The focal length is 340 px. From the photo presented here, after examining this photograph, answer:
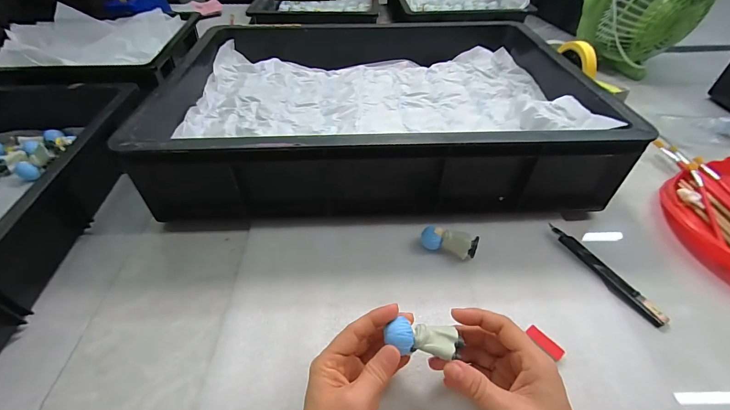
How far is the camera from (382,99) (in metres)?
0.543

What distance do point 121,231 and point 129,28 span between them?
0.593 meters

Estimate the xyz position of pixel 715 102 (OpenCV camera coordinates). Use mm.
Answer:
(670, -197, 660)

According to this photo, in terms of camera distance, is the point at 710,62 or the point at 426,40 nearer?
the point at 426,40

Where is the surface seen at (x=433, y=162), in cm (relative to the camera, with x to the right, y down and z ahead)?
(7.6, -4.7, 37.8)

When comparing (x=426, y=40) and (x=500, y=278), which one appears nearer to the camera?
(x=500, y=278)

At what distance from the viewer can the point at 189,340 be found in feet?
1.084

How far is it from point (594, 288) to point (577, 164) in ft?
0.460

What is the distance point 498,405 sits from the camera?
24.2 centimetres

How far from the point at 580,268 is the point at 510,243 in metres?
0.077

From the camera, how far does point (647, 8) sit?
0.647 meters

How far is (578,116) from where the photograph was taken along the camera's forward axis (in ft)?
1.379

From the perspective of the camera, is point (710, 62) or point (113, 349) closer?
point (113, 349)

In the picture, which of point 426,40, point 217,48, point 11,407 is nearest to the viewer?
point 11,407

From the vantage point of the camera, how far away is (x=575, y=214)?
0.458 m

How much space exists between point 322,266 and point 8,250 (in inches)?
11.69

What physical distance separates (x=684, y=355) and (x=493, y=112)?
0.361m

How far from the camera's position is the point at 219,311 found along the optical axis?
351 mm

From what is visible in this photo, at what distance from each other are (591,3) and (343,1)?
2.087ft

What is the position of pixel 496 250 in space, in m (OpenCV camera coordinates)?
(0.155, 0.053, 0.406)

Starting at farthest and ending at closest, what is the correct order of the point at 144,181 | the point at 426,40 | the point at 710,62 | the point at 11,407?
the point at 710,62, the point at 426,40, the point at 144,181, the point at 11,407

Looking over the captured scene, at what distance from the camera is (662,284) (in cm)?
38.4

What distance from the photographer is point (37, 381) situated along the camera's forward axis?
30.0 cm
